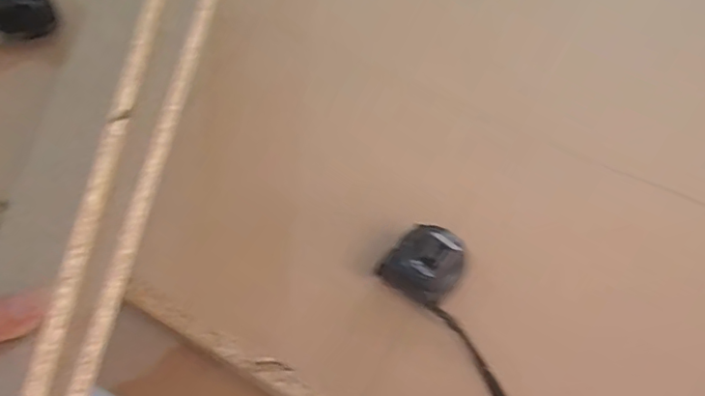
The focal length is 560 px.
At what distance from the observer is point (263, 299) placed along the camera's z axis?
46.9 centimetres

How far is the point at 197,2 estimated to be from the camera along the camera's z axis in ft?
1.646

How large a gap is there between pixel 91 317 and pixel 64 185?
0.092 metres

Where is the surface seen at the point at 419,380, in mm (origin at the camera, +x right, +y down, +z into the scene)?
(53, 143, 442)

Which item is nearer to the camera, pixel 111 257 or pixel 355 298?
pixel 111 257

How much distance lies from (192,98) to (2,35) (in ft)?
0.739

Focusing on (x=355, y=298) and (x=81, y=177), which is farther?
(x=355, y=298)

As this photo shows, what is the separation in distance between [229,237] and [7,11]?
0.351m

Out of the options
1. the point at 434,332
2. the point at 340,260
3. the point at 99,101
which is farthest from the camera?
the point at 340,260

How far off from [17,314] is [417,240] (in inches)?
11.36

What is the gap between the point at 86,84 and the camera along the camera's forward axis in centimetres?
41.9

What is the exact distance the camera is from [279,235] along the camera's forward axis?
0.519 m

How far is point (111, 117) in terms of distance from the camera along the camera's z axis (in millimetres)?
410

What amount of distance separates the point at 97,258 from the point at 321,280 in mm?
194

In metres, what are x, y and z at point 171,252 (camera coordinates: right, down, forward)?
(-0.151, 0.046, 0.470)

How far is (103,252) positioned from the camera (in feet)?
1.168

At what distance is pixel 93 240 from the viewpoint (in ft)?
1.183

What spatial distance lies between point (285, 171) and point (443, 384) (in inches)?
10.10

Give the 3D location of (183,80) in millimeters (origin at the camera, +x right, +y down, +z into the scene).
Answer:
(-136, -95, 455)

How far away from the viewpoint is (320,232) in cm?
53.0

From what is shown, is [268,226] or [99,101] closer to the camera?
[99,101]

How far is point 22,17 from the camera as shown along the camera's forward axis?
595mm

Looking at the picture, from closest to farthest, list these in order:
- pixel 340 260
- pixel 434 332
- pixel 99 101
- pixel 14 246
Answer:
pixel 14 246 < pixel 99 101 < pixel 434 332 < pixel 340 260
